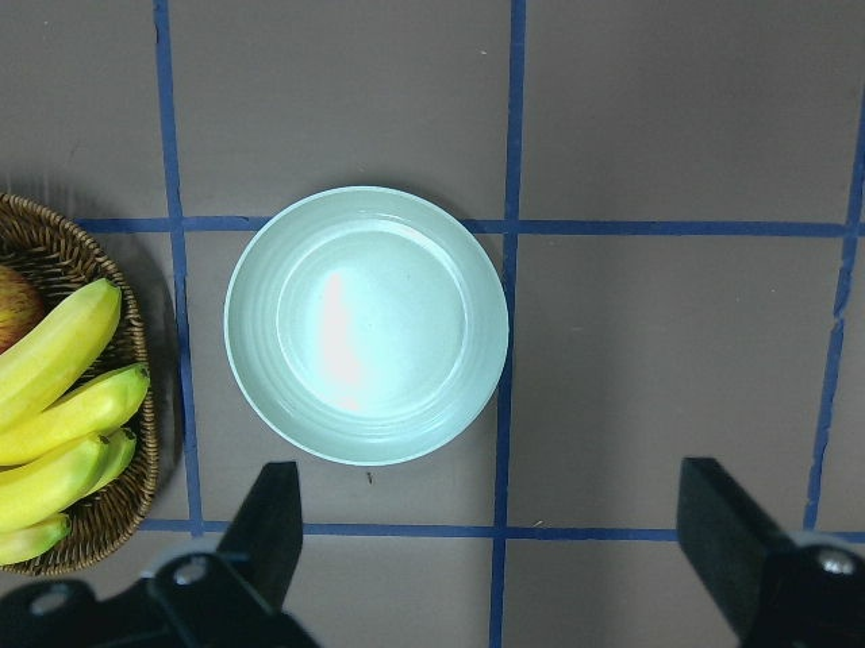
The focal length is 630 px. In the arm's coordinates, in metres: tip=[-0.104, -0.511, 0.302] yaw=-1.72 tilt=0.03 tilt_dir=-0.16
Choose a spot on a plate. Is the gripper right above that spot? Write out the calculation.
Plate: pixel (365, 324)
Spot straight below the gripper: (468, 305)
Gap right in the image: about -0.074 m
Gap up in the image: about -0.013 m
Image right, in the arm's axes = (cos(yaw), sin(yaw)) = (cos(-1.72), sin(-1.72)) = (-0.149, -0.989)
Image up, in the arm's axes = (-sin(yaw), cos(yaw)) = (0.989, -0.149)
Move = gap right * image right + gap up * image up = -0.074 * (-0.149, -0.989) + (-0.013) * (0.989, -0.149) = (-0.002, 0.075) m
Goal = tip + move = (-0.104, -0.511) + (-0.002, 0.075) = (-0.106, -0.436) m
Length of the move = sqrt((-0.002)^2 + 0.075^2) = 0.075 m
Lined up (within 0.02 m)? 0.075 >= 0.02, so no
